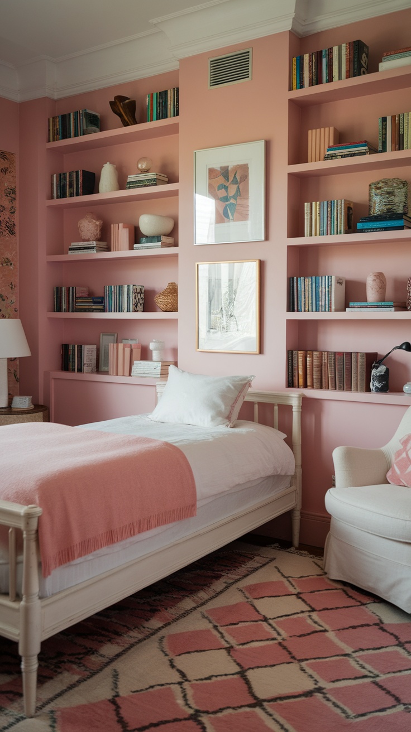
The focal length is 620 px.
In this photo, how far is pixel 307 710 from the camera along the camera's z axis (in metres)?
1.95

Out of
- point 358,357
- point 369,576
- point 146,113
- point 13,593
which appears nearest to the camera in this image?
point 13,593

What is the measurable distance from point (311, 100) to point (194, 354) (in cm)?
159

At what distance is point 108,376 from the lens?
4.23 meters

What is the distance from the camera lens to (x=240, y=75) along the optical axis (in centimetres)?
357

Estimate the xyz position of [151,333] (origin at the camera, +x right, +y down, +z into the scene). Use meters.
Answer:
(-0.37, -0.22, 4.27)

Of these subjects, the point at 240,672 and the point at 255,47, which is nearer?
the point at 240,672

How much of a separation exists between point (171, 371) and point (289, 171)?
130 centimetres

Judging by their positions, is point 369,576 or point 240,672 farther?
point 369,576

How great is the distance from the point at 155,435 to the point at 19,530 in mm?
1063

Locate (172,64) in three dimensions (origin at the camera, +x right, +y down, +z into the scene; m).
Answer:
(-0.21, -1.92, 3.97)

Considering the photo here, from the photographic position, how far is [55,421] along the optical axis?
4562mm

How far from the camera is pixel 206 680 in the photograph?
210 centimetres

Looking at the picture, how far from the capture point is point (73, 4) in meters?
3.55

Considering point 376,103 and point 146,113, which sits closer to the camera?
point 376,103

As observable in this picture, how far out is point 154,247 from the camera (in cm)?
397

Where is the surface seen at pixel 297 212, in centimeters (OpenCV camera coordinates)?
(52, -88, 356)

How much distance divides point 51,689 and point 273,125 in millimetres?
2925

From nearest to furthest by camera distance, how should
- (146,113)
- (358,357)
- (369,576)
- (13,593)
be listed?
(13,593), (369,576), (358,357), (146,113)

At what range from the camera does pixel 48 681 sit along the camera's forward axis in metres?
2.09

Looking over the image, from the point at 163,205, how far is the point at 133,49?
1.01 m

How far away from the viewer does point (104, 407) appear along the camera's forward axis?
14.1 feet

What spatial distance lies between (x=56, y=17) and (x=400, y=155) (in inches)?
87.0
